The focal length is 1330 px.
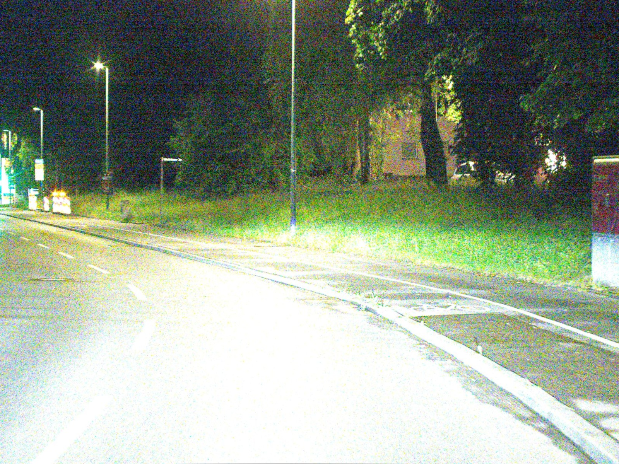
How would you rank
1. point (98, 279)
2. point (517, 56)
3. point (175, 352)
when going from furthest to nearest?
point (517, 56) → point (98, 279) → point (175, 352)

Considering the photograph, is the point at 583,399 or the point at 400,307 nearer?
the point at 583,399

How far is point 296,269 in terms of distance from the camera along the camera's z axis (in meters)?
23.9

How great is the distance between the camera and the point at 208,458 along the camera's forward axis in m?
7.38

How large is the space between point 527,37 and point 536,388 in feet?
68.9

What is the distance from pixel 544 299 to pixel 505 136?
2028 cm

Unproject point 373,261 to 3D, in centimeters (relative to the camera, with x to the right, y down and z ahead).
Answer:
(122, 57, 2554)

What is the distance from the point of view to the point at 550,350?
12121mm

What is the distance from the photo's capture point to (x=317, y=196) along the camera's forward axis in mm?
44708

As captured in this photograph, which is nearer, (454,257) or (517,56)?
(454,257)

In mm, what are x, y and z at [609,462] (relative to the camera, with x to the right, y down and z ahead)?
(1710, 1305, 7606)

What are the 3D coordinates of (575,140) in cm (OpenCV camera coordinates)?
(753, -259, 3774)

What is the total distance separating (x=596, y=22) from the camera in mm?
18997

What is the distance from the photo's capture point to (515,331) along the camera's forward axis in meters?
13.8

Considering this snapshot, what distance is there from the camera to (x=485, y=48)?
108 feet

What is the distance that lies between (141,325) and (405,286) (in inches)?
252

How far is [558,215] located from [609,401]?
16796 mm

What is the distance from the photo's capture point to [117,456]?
24.5 ft

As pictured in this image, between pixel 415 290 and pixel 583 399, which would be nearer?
pixel 583 399

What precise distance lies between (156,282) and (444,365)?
964 cm

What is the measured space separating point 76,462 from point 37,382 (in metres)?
2.87

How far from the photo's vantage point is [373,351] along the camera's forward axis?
1259 cm

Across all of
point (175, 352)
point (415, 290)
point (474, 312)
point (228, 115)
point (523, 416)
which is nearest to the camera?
point (523, 416)
